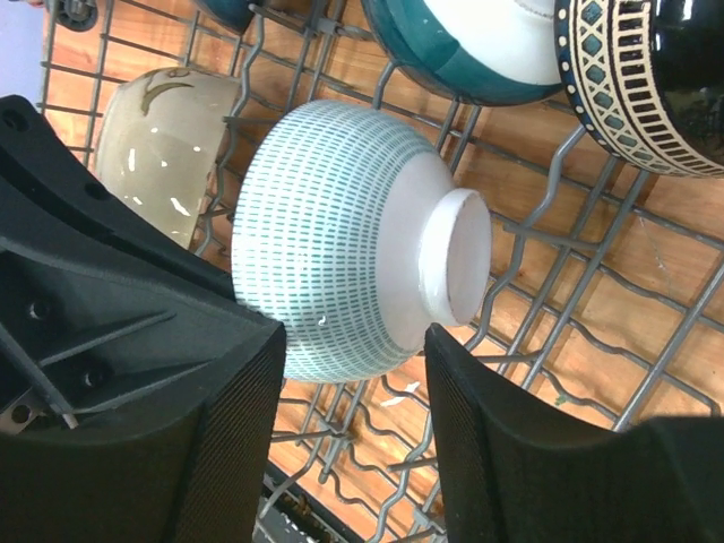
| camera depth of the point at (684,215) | 19.8cm. |
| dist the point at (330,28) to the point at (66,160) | 18.8cm. |
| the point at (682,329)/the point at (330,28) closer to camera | The point at (682,329). |
